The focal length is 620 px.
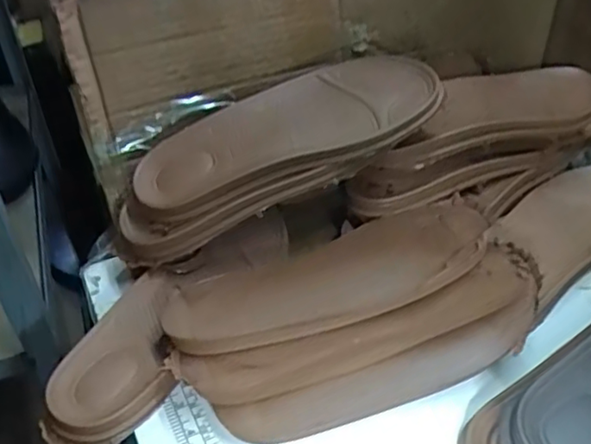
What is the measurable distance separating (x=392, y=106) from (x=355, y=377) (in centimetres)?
23.3

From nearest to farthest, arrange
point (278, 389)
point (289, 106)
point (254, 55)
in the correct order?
1. point (278, 389)
2. point (289, 106)
3. point (254, 55)

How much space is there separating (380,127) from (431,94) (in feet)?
0.16

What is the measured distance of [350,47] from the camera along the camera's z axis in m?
0.62

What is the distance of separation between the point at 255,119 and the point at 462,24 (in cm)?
27.1

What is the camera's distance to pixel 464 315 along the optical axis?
18.38 inches

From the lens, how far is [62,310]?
118.0 cm

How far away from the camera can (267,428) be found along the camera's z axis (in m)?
0.44

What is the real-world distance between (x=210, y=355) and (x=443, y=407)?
0.18 m

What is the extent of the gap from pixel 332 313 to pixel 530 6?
1.354 ft

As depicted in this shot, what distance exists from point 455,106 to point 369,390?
0.922ft

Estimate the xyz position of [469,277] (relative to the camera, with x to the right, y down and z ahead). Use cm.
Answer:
(13.2, 4.2, 47.4)

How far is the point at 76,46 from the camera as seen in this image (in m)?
0.54

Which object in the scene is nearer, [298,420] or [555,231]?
[298,420]

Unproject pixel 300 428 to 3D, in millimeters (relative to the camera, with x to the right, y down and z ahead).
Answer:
(4, 147, 444)

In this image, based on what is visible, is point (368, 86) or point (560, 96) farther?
point (560, 96)

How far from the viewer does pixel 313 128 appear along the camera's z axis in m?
0.52

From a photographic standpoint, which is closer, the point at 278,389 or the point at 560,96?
the point at 278,389

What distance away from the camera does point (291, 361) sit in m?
0.45

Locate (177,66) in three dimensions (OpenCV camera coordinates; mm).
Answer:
(-112, -147, 591)

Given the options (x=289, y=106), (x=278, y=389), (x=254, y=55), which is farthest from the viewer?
(x=254, y=55)

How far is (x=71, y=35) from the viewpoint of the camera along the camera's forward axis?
547 millimetres

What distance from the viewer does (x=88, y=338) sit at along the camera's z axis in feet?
1.63
